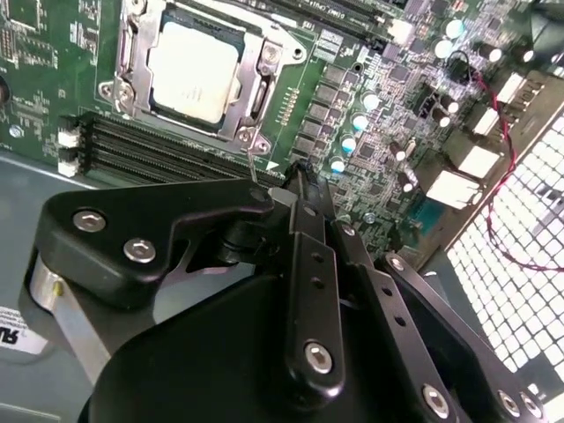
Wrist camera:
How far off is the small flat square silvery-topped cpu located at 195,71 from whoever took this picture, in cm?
18.2 cm
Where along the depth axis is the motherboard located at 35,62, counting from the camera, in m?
0.192 m
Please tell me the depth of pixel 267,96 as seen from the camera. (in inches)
7.5 in
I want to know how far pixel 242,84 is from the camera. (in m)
0.185 m
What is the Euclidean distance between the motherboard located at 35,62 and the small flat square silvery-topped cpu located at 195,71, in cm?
9.3 cm
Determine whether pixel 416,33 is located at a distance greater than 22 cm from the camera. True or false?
False
